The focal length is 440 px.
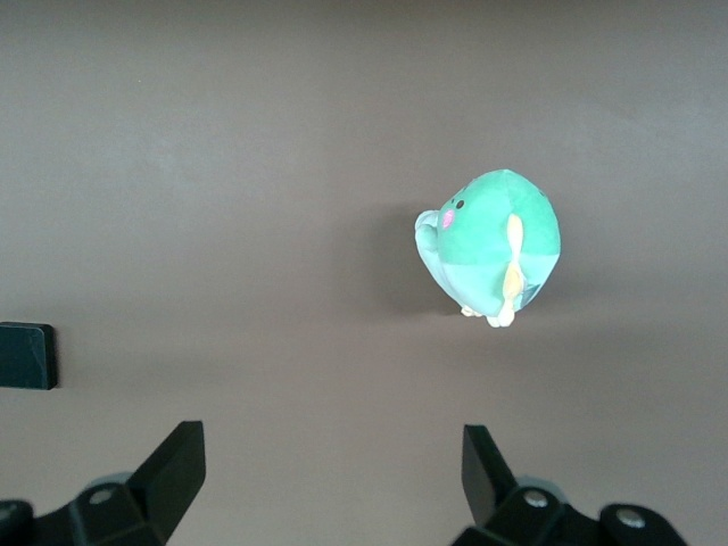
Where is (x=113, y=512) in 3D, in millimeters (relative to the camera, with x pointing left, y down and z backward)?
(59, 55, -102)

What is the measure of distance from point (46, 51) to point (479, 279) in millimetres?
557

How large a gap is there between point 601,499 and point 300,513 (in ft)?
1.290

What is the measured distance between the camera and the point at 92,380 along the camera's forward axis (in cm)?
56.8

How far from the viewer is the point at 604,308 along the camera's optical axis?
0.530m

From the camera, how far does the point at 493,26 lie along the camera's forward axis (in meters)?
0.491

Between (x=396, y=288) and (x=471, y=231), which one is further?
(x=396, y=288)

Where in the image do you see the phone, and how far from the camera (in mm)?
[26,355], 548 mm

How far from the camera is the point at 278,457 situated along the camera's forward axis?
22.62 inches

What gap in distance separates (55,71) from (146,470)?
1.901ft

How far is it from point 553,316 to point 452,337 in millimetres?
125

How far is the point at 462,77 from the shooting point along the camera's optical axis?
499 millimetres

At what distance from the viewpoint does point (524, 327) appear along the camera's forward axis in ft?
1.763

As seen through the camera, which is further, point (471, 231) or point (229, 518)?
point (229, 518)

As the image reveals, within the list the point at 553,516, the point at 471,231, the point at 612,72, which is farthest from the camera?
the point at 612,72

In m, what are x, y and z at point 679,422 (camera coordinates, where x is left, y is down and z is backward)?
(-0.392, 0.185, -0.546)

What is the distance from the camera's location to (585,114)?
1.640ft

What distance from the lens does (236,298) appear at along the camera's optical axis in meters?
0.546
